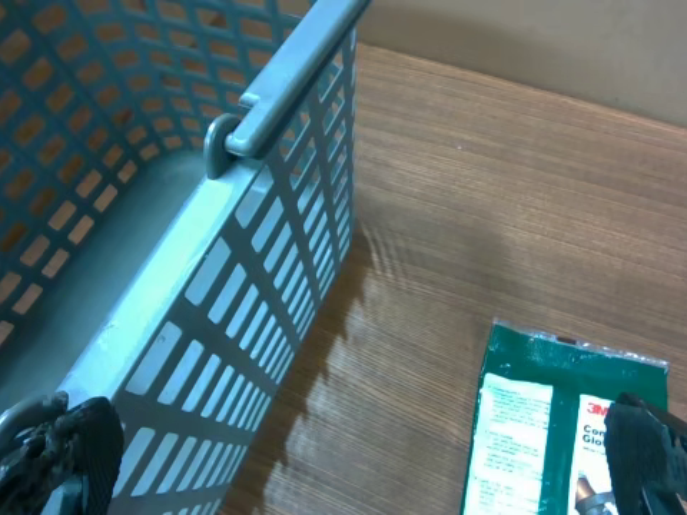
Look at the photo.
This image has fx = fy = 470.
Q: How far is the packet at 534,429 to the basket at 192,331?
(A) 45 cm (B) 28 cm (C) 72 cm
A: (B) 28 cm
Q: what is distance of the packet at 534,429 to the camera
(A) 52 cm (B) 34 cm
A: (B) 34 cm
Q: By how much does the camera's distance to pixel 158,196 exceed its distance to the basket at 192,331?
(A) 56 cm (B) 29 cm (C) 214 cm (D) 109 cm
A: (B) 29 cm
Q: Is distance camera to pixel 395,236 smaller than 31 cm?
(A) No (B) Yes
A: (A) No
